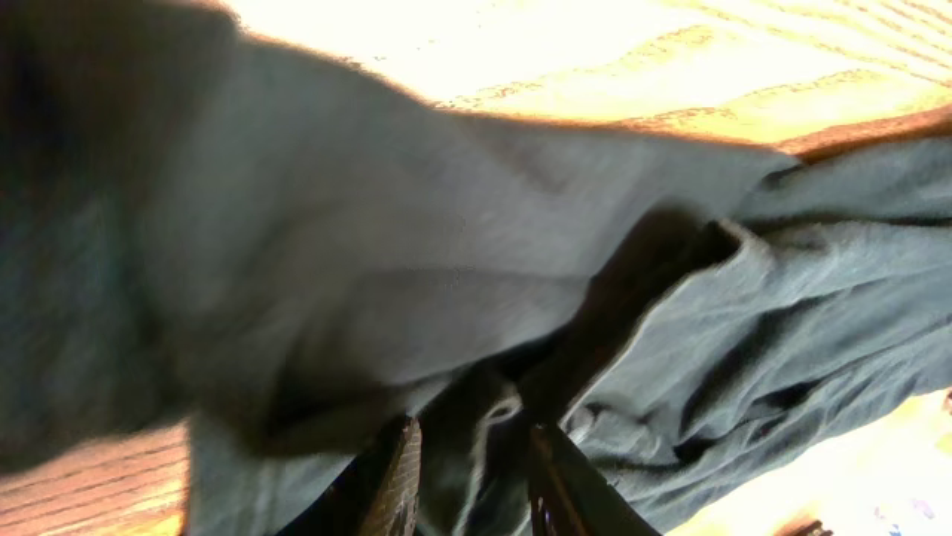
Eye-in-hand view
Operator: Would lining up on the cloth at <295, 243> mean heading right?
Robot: No.
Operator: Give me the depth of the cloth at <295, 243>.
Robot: Approximately 94 mm.
